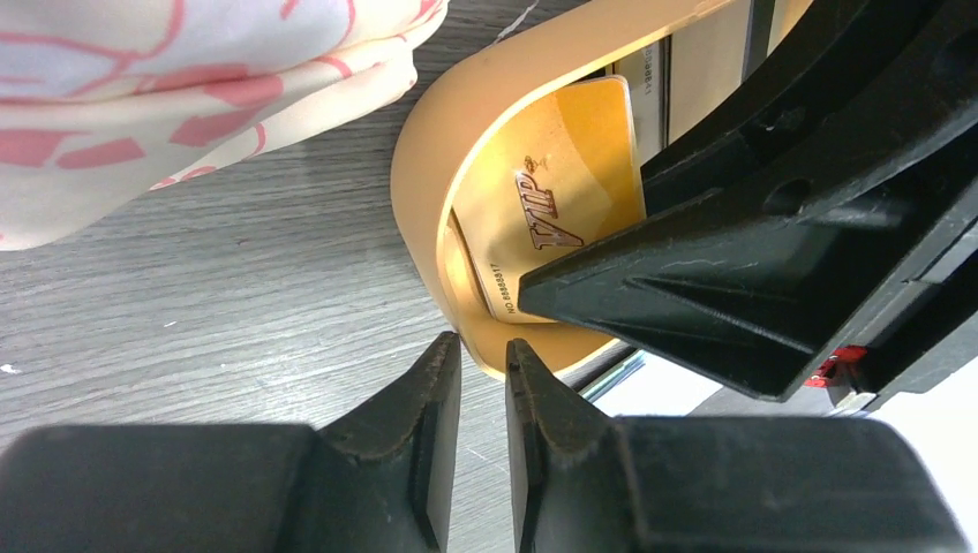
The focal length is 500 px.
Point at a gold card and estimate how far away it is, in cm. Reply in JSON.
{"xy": [548, 196], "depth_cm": 14.8}
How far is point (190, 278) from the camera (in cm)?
13.7
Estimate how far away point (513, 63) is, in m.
0.117
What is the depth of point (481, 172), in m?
0.147
